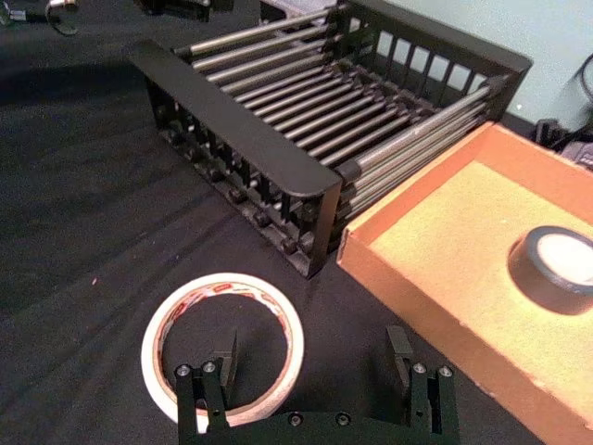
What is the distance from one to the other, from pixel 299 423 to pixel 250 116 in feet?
0.573

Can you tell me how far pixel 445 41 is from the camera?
1.093 ft

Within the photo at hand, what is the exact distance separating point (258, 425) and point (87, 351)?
0.474 ft

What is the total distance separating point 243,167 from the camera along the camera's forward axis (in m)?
0.269

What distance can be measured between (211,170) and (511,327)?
0.249 metres

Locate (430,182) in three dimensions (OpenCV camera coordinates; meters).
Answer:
(0.106, -0.037, 0.295)

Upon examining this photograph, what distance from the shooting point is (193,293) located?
23.3 centimetres

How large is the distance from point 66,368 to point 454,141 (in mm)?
328

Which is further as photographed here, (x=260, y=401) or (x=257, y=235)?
(x=257, y=235)

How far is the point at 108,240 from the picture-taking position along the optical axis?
26.7 centimetres

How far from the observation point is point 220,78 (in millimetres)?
346

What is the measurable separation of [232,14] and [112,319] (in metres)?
0.527

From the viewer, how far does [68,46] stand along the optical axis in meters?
0.466

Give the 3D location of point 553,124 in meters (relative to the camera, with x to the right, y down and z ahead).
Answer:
(0.253, -0.103, 0.360)

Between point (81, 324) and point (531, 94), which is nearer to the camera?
point (81, 324)

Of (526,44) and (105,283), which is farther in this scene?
(526,44)

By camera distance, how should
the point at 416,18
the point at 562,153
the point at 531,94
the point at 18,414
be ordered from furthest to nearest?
1. the point at 531,94
2. the point at 416,18
3. the point at 562,153
4. the point at 18,414

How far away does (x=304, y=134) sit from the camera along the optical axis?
0.353 metres

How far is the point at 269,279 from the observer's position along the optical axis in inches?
9.95

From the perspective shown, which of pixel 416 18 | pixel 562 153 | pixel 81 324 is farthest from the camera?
pixel 416 18

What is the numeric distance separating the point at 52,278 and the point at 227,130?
0.510ft

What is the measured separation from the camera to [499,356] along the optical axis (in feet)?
0.614

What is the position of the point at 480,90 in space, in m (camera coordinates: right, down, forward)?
(0.145, -0.110, 0.289)
